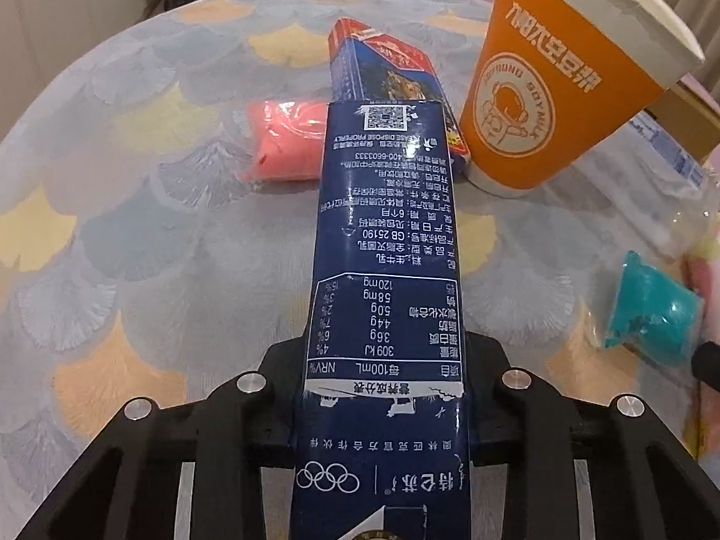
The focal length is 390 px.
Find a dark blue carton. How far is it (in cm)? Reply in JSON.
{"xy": [380, 489], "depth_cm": 6.1}
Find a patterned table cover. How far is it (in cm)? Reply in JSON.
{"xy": [113, 264], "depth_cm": 12.6}
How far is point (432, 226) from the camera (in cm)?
9.5
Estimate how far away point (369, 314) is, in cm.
8.2
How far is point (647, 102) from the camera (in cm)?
10.9
